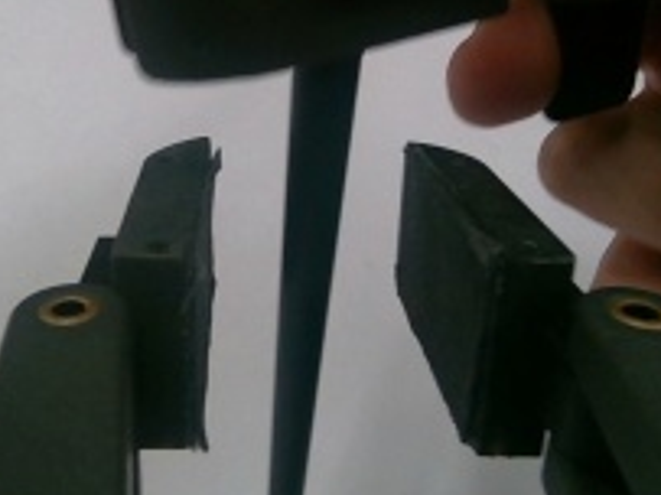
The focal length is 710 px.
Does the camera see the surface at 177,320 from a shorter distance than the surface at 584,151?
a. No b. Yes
b
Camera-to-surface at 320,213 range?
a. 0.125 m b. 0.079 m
b
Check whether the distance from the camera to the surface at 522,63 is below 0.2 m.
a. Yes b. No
a
